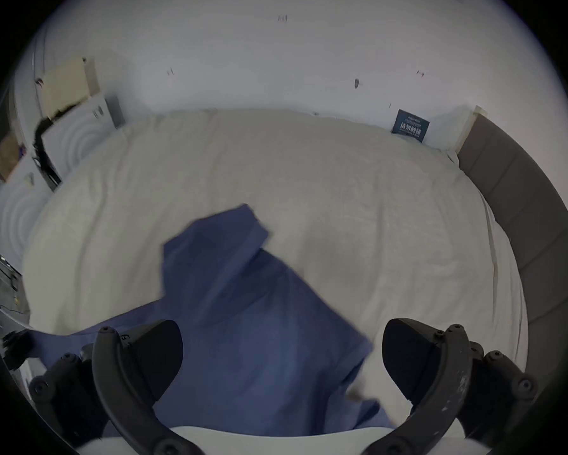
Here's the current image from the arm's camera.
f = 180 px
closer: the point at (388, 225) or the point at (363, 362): point at (363, 362)
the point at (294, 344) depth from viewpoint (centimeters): 19.3
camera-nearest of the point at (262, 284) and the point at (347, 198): point at (262, 284)
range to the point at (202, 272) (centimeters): 24.0
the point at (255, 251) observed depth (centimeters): 26.5
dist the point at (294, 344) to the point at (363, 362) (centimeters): 9.7
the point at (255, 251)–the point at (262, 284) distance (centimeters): 5.3
